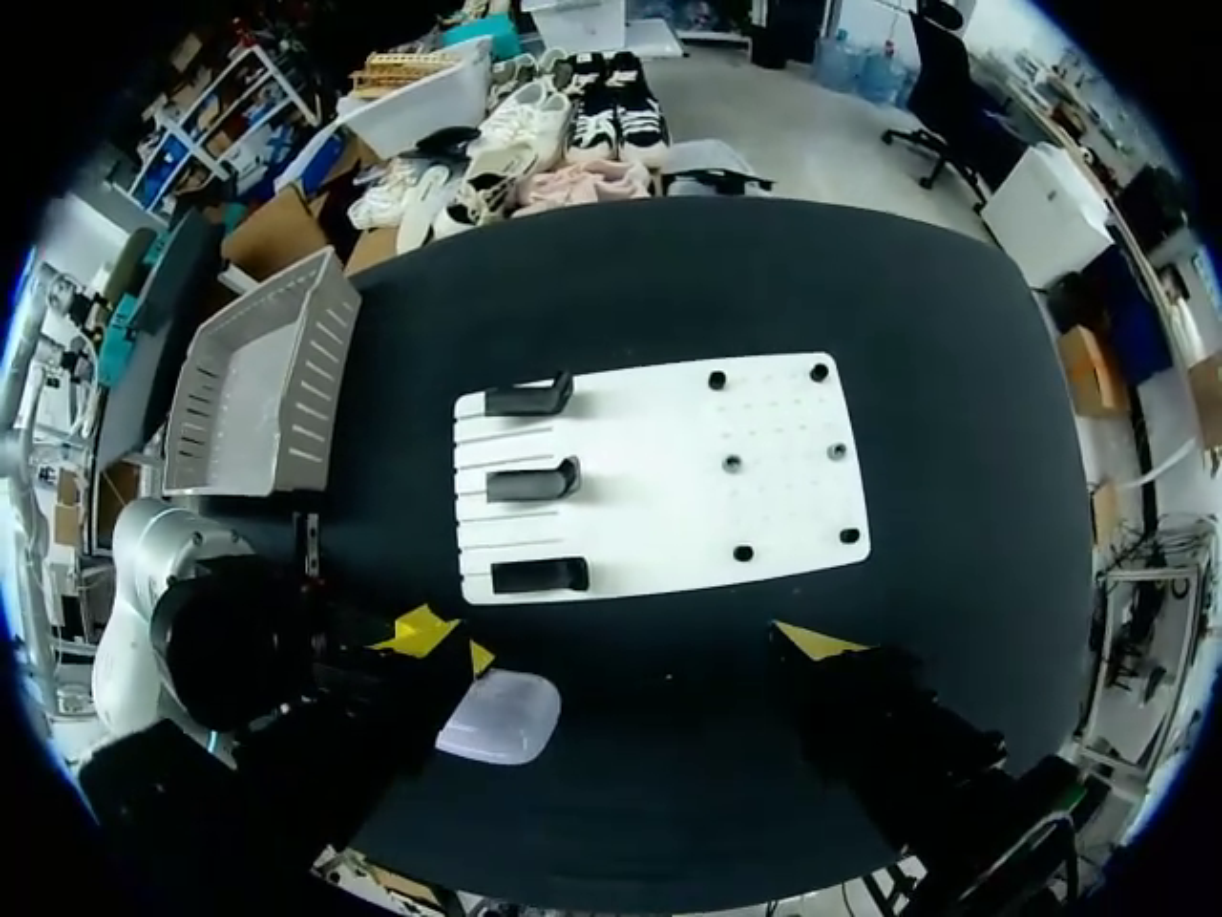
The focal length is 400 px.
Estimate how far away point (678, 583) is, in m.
0.263
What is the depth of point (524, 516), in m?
0.280
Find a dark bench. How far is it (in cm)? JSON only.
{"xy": [764, 287], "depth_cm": 29.5}
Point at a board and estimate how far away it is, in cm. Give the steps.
Pixel: (671, 478)
Endpoints: (644, 368), (668, 590)
Apparent span = √((668 − 644)² + (590 − 368)²) = 223 px
Physical span ≈ 15.8 cm
Distance = focal length × physical span / apparent span = 400 × 15.8 / 223 = 28.3 cm
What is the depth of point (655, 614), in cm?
26.7
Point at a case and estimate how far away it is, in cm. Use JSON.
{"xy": [501, 717], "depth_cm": 11.6}
